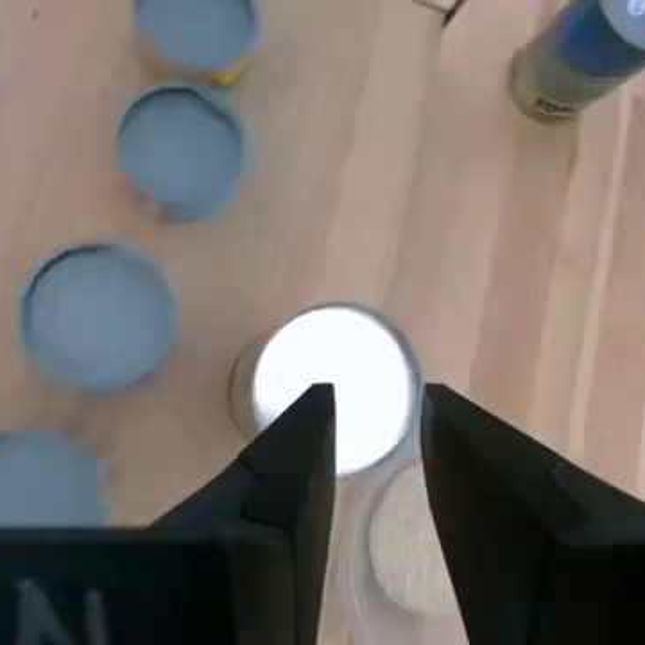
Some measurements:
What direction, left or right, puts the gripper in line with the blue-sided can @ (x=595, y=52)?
My answer: right.

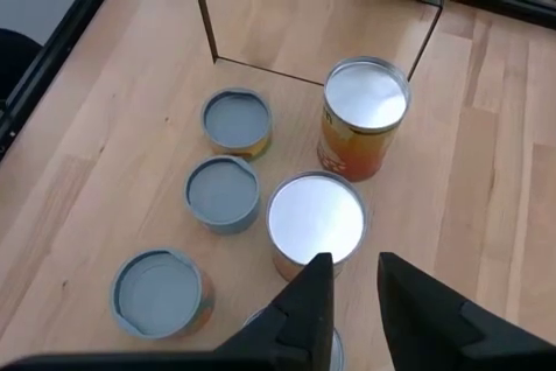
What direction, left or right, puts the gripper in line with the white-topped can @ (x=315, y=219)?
My answer: left.

